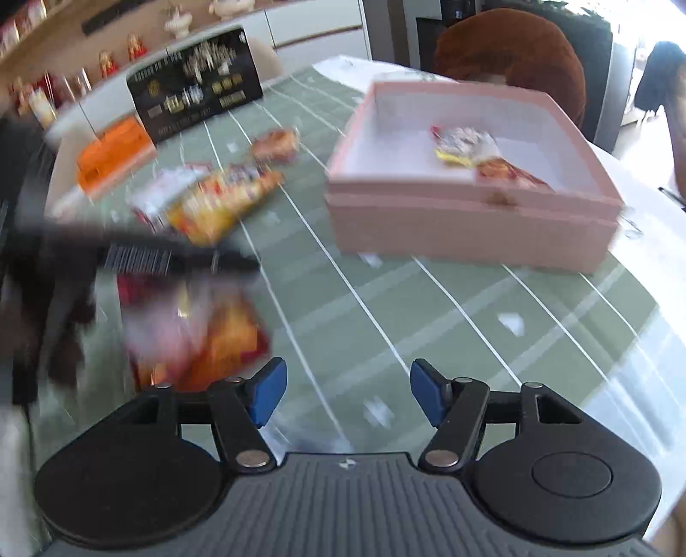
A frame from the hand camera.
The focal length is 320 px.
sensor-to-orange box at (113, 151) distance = 40 cm
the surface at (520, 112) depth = 27 cm
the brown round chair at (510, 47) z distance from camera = 63 cm
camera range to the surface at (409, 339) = 19 cm
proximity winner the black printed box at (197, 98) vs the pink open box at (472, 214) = the pink open box
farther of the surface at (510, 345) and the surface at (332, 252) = the surface at (332, 252)
